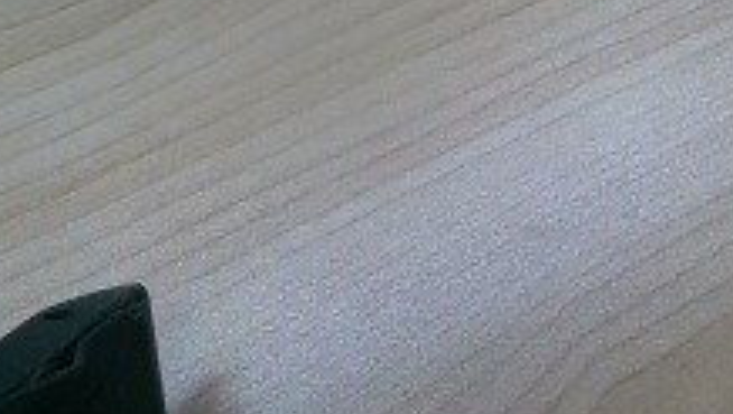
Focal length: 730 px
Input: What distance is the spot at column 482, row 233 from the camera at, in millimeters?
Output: 110 mm
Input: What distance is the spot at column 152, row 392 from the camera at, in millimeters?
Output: 84 mm
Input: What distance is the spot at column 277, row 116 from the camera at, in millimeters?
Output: 124 mm
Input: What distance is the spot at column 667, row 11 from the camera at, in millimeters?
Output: 130 mm
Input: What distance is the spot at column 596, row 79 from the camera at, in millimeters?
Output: 123 mm
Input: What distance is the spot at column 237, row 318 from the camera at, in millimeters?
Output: 106 mm
